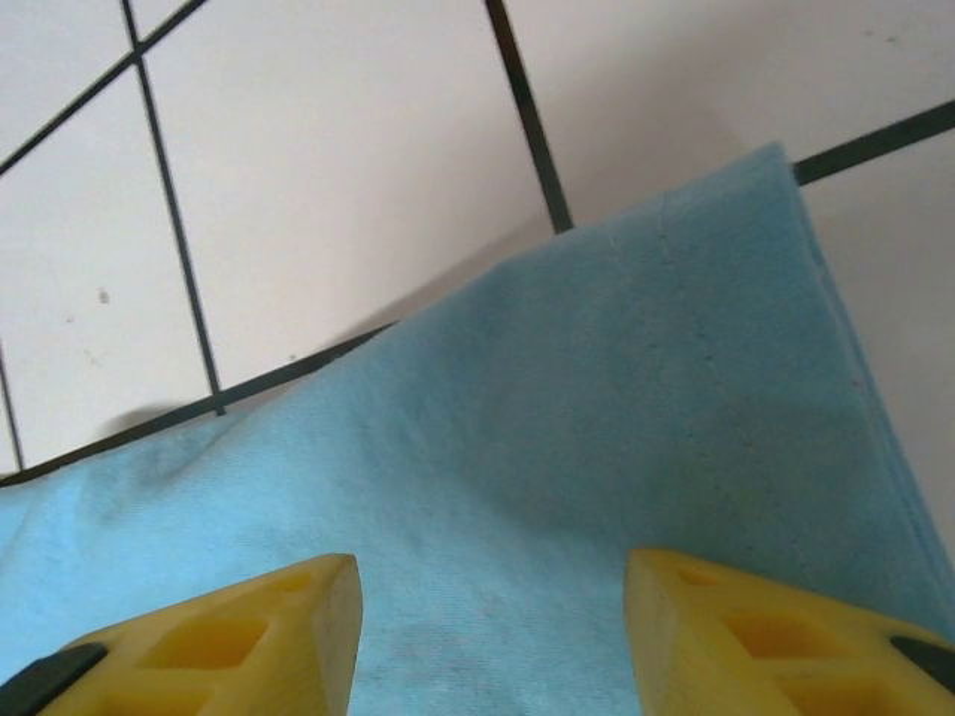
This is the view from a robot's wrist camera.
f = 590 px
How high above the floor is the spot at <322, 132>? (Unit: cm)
0.0 centimetres

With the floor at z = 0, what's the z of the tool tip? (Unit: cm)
2.3 centimetres

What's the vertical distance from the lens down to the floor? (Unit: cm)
10.6 centimetres

